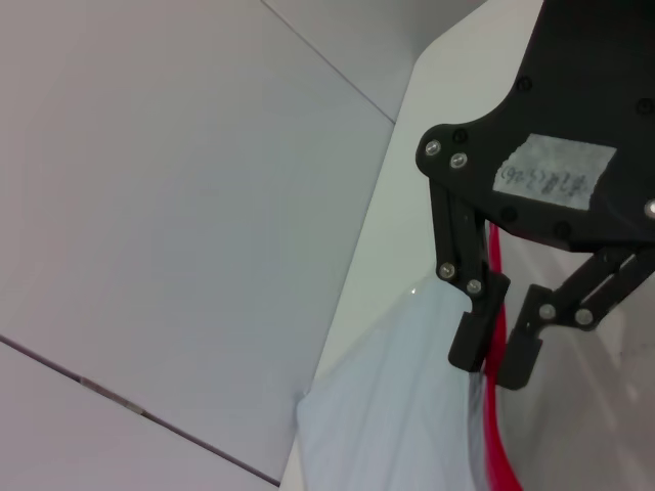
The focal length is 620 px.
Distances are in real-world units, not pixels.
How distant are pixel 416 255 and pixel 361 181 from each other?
14.4 cm

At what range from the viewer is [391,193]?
0.583m

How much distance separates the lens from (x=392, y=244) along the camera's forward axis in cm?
52.7

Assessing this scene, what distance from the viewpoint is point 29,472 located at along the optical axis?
0.361 m

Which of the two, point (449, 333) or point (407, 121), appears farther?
point (407, 121)

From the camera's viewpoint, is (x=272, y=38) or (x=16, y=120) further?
(x=272, y=38)

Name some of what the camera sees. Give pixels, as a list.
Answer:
- red strip (492, 442)

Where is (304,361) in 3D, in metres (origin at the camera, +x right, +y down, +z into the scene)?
(-0.013, 0.092, 0.506)

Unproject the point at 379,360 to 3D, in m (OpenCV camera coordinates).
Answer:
(0.041, 0.080, 0.440)

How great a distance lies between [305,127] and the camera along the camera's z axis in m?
0.582

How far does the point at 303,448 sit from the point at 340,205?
8.84 inches

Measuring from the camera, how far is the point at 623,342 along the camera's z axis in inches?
11.88

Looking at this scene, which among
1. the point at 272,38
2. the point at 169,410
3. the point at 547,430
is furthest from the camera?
the point at 272,38

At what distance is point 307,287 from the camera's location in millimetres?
529

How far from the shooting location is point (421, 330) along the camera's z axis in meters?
0.411

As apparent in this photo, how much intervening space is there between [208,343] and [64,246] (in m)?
0.120

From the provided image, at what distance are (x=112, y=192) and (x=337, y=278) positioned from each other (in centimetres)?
20.7

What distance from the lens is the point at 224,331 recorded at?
1.534 feet
